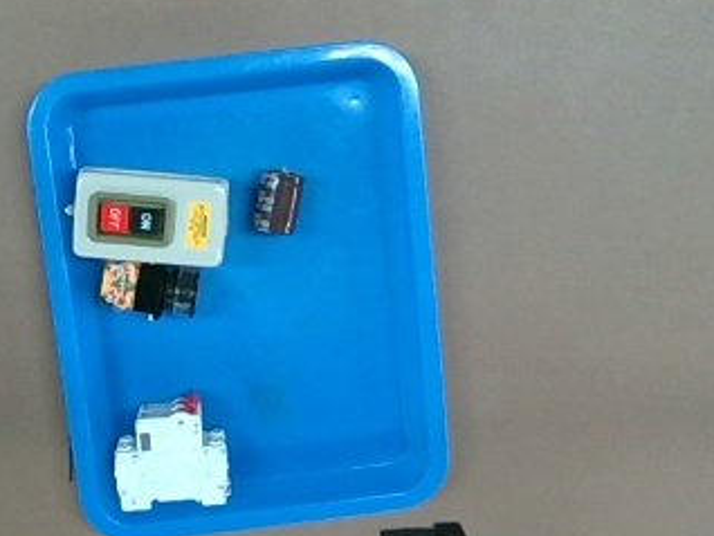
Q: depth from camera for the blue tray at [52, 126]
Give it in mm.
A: 554
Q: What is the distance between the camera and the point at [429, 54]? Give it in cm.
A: 61.6
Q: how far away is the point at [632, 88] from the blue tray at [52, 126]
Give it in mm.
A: 406
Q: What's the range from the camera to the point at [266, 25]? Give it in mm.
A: 593
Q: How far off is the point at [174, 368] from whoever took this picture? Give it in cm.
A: 62.1
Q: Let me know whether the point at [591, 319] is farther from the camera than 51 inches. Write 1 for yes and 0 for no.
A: 0
